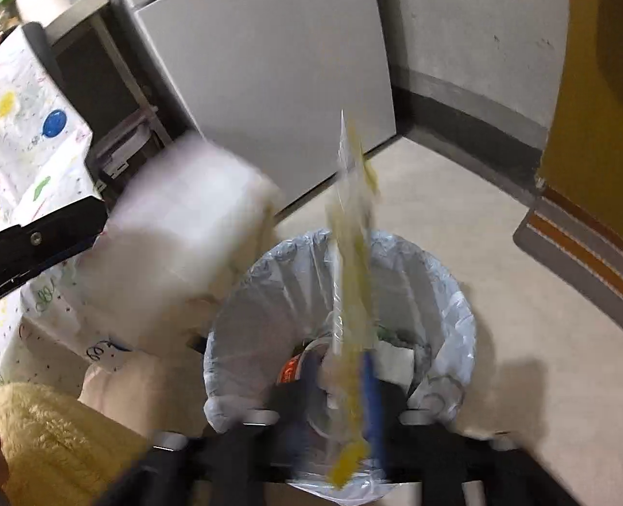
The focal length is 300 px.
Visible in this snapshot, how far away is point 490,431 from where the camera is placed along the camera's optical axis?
1.200 feet

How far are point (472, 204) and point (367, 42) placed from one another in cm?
47.4

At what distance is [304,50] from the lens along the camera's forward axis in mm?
528

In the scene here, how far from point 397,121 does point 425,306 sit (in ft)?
2.515

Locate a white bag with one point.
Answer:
(187, 233)

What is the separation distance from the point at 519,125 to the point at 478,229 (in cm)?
29.4

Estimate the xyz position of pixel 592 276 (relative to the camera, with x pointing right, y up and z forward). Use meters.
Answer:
(0.611, -0.030, 0.440)

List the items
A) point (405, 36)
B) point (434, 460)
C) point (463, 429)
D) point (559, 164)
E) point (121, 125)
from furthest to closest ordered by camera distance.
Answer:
point (121, 125), point (405, 36), point (559, 164), point (463, 429), point (434, 460)

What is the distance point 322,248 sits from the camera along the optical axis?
0.348m

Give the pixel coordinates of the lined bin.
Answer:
[449, 305]

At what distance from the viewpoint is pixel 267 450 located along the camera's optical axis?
0.222ft

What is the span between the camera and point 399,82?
79.0cm

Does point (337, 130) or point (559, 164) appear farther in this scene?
point (337, 130)

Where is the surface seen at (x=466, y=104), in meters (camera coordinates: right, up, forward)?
(0.396, 0.407, 0.652)

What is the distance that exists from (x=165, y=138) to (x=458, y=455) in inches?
29.69

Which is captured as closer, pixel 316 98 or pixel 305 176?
pixel 316 98

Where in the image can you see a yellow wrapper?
[354, 247]

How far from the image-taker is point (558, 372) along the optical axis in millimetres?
376

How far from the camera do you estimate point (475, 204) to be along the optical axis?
2.109 ft

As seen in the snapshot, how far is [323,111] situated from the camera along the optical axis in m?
0.654
